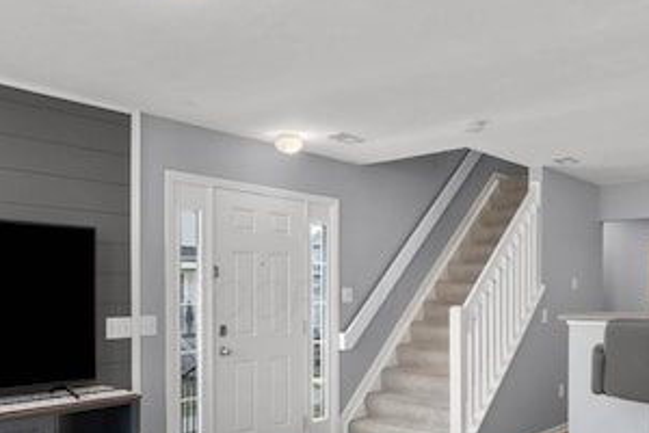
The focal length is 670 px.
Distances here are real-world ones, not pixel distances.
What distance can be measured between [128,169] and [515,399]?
3.47 meters

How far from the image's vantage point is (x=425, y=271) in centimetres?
652

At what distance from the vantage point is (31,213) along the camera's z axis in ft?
12.0

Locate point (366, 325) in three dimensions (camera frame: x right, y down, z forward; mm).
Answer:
(364, 960, 5744)

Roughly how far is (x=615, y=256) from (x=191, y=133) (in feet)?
18.2

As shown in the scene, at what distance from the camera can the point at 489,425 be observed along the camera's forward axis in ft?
16.4

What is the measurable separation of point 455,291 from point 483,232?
0.96m

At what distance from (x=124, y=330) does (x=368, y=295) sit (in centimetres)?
245

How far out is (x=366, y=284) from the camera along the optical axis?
5.78 metres

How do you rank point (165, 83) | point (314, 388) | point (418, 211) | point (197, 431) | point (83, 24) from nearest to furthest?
point (83, 24)
point (165, 83)
point (197, 431)
point (314, 388)
point (418, 211)

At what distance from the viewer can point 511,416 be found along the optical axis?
17.2 feet

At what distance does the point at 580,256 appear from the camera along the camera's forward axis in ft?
21.0

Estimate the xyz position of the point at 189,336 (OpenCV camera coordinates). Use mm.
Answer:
(-901, 807, 4375)

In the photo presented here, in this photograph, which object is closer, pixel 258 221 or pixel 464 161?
pixel 258 221

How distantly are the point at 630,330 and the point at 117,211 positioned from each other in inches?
114

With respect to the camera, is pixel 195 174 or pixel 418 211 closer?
pixel 195 174

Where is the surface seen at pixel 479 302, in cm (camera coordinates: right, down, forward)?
(115, 65, 497)

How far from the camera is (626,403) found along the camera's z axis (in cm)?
375

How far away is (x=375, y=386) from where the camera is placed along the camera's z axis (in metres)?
5.81

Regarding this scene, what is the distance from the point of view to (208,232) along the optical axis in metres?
4.51

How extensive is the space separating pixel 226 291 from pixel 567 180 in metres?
3.47

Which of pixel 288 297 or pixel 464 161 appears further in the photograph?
pixel 464 161

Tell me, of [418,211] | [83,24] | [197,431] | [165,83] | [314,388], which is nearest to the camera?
[83,24]
